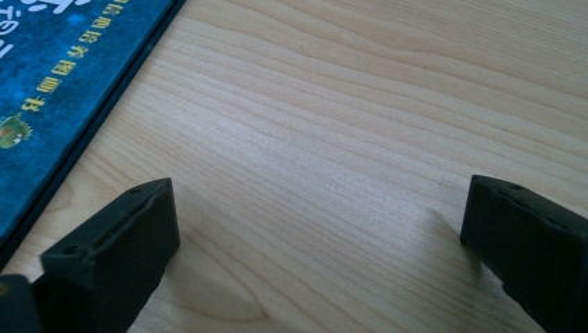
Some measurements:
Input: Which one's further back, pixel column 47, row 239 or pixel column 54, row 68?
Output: Pixel column 54, row 68
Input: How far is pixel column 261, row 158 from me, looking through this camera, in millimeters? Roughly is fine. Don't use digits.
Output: One hundred twelve millimetres
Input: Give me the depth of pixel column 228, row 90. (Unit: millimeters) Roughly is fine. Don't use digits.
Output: One hundred twenty-seven millimetres
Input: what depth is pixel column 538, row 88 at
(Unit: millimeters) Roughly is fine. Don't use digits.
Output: One hundred twenty-eight millimetres
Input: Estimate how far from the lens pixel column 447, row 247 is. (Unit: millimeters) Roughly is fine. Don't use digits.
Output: Ninety-seven millimetres
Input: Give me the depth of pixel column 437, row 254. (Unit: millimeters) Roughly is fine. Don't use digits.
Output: Ninety-six millimetres
